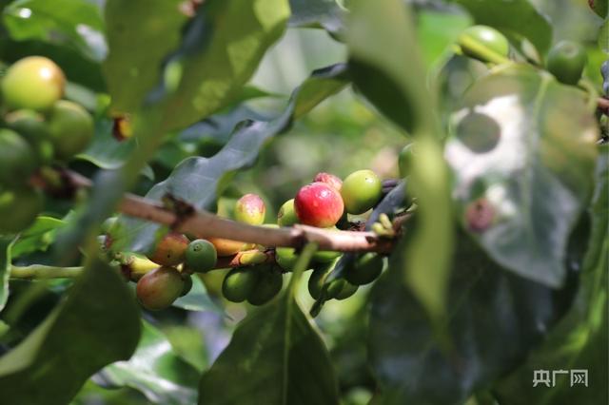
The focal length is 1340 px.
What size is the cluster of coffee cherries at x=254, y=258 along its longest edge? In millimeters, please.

84

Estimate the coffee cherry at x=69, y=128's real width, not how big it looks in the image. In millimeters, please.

12

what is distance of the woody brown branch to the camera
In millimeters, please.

373

